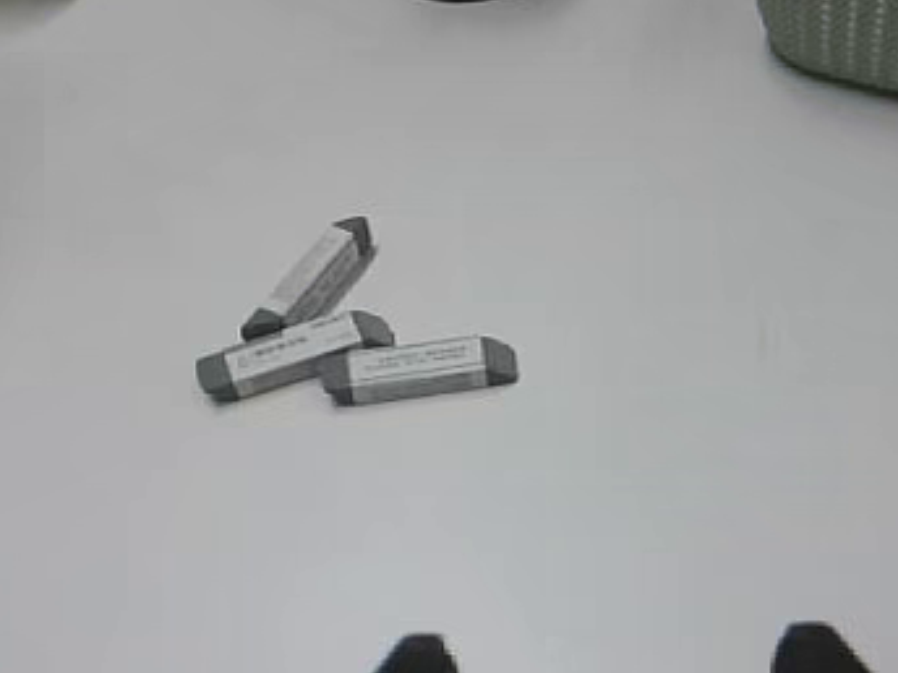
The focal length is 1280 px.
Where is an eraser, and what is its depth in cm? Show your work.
Pixel: (364, 379)
Opposite edges: (322, 381), (514, 361)
Size in the image = √((514 − 322)² + (381 − 361)²) = 193 px
Physical size ≈ 6.0 cm
Distance from the camera = focal length × physical size ÷ size in the image = 1280 × 6.0 ÷ 193 = 39.8 cm
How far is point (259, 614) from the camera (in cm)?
36.0
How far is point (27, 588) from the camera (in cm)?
36.5
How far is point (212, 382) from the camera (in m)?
0.400
